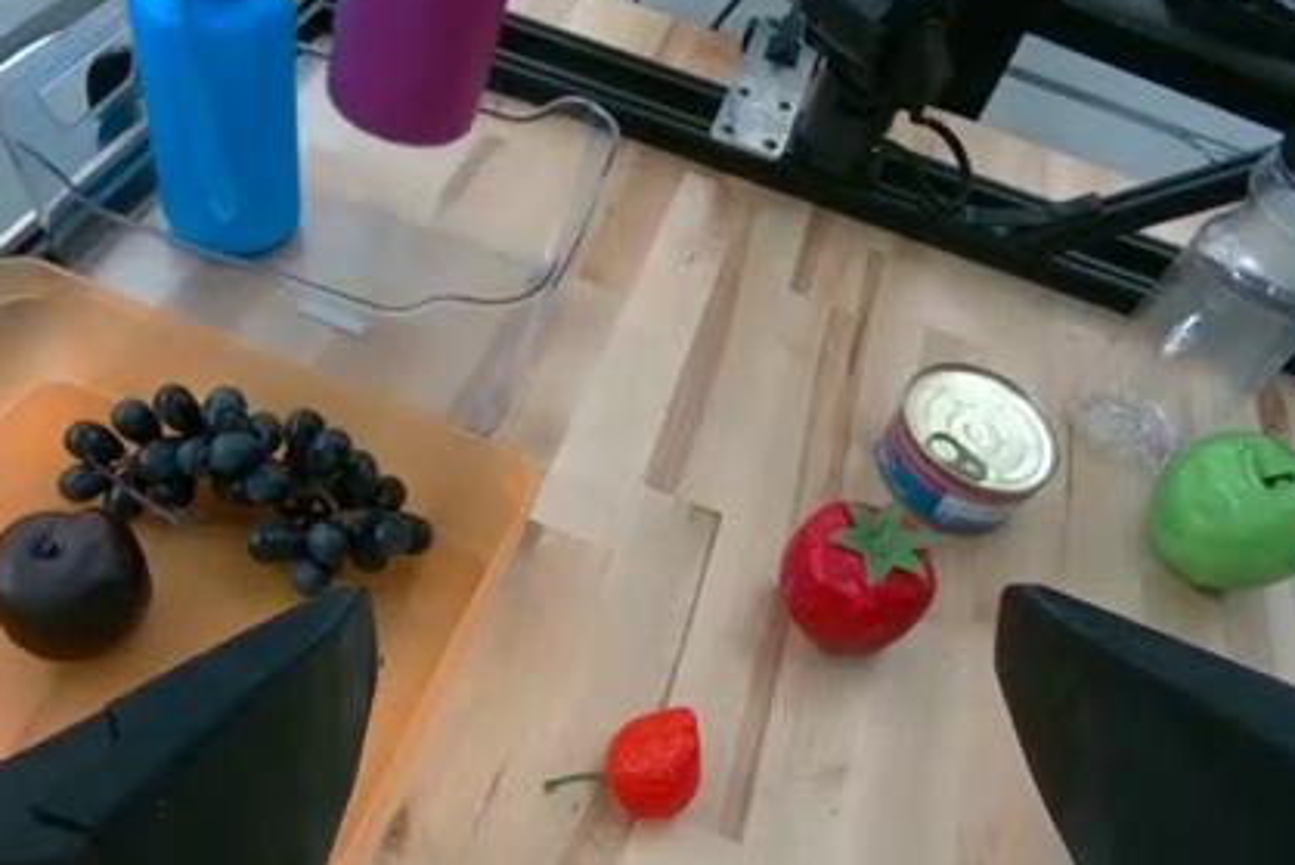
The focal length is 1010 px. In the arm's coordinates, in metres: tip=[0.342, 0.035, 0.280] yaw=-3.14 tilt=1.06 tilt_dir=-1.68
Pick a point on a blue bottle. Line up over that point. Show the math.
Blue bottle: at (212, 23)
Spot straight below the gripper: below the picture
Offset right in the picture ≈ -0.158 m
Offset up in the picture ≈ 0.367 m
Picture right, in the arm's axes = (cos(yaw), sin(yaw)) = (cos(-3.14), sin(-3.14)) = (-1.000, -0.002)
Picture up, in the arm's axes = (-sin(yaw), cos(yaw)) = (0.002, -1.000)
Move = offset right × picture right + offset up × picture up = -0.158 × (-1.000, -0.002) + 0.367 × (0.002, -1.000) = (0.159, -0.367) m
New position = tip + move = (0.342, 0.035) + (0.159, -0.367) = (0.501, -0.332) m
Length of the move = √(0.159² + (-0.367)²) = 0.400 m
Lined up before the move (within 0.02 m)? 0.400 ≥ 0.02, so no
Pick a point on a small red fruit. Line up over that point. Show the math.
Small red fruit: at (859, 581)
Spot straight below the gripper: below the picture
Offset right in the picture ≈ 0.142 m
Offset up in the picture ≈ 0.171 m
Picture right, in the arm's axes = (cos(yaw), sin(yaw)) = (cos(-3.14), sin(-3.14)) = (-1.000, -0.002)
Picture up, in the arm's axes = (-sin(yaw), cos(yaw)) = (0.002, -1.000)
Move = offset right × picture right + offset up × picture up = 0.142 × (-1.000, -0.002) + 0.171 × (0.002, -1.000) = (-0.142, -0.171) m
New position = tip + move = (0.342, 0.035) + (-0.142, -0.171) = (0.200, -0.136) m
Length of the move = √((-0.142)² + (-0.171)²) = 0.222 m
Lined up before the move (within 0.02 m)? 0.222 ≥ 0.02, so no
